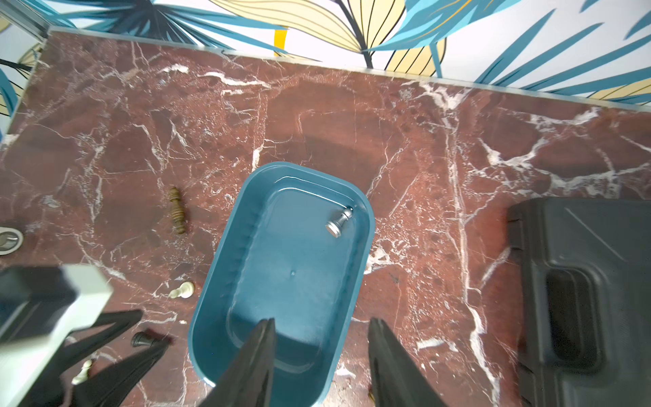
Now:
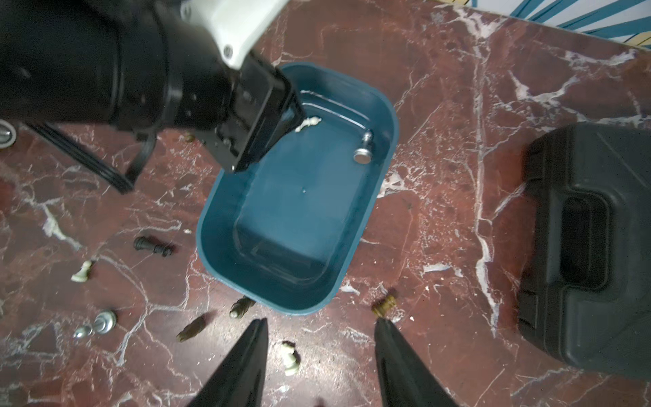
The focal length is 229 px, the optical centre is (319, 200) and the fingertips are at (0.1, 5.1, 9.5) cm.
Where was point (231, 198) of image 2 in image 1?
[222, 289]
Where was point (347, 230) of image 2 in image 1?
[337, 312]
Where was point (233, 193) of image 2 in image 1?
[224, 283]
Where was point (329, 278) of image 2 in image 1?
[323, 364]
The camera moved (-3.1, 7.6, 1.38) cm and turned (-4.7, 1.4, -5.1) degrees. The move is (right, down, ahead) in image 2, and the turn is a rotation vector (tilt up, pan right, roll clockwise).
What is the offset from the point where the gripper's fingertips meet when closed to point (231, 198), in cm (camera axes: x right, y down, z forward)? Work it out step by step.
Match in image 1: (222, 289)
Lens distortion: small, but non-square pixels can throw off triangulation
Depth by eye ≈ 28.7 cm
Right of the camera = (x - centre x) × depth / focal length = (231 - 319) × 28.7 / 229 = -11.0 cm
Down from the camera = (y - centre y) × depth / focal length = (198 - 200) × 28.7 / 229 = -0.3 cm
From the fingertips = (right, down, depth) - fingertips = (-11.0, -0.3, 28.7) - (0.1, 5.1, 9.5) = (-11.1, -5.4, 19.2) cm
If I closed now, would that point be between the fingertips? no
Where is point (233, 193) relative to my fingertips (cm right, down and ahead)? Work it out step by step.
Match in image 1: (224, 283)
Lens distortion: small, but non-square pixels can throw off triangulation
Depth by eye ≈ 28.8 cm
Right of the camera = (x - centre x) × depth / focal length = (233 - 319) × 28.8 / 229 = -10.8 cm
Down from the camera = (y - centre y) × depth / focal length = (193 - 200) × 28.8 / 229 = -0.9 cm
From the fingertips = (right, down, depth) - fingertips = (-10.8, -0.9, 28.8) - (0.1, 5.1, 9.5) = (-10.9, -6.0, 19.3) cm
If I closed now, would that point be between the fingertips? no
